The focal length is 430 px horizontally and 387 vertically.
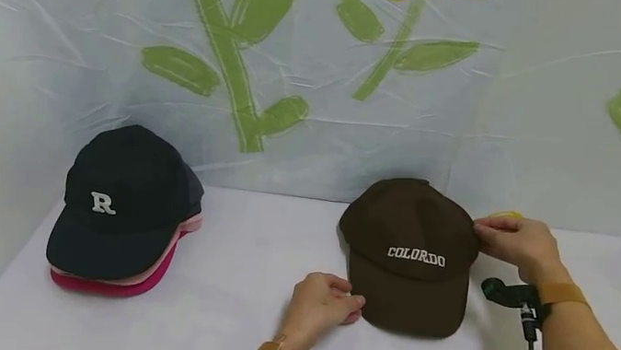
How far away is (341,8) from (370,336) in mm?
458

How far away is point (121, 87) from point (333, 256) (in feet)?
1.43

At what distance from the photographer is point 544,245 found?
22.52 inches

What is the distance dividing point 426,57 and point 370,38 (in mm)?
75

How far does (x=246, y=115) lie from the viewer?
645 millimetres

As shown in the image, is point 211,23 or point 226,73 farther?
point 226,73

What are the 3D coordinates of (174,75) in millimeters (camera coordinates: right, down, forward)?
(-200, -162, 609)

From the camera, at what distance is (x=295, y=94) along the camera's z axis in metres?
0.61

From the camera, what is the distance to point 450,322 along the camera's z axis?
60.8 cm

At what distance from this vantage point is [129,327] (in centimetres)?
55.8

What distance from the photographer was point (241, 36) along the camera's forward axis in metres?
0.56

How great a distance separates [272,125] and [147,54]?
8.38 inches

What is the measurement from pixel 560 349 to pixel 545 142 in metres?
0.31

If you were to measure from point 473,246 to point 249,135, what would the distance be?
37.2 centimetres

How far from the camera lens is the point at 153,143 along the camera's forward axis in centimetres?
58.9

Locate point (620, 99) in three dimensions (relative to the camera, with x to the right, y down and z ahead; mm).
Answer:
(377, -105, 593)

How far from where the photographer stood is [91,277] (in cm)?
55.7

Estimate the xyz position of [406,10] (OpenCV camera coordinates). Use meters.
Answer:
(0.108, -0.210, 0.511)

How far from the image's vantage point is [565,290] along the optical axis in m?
0.51
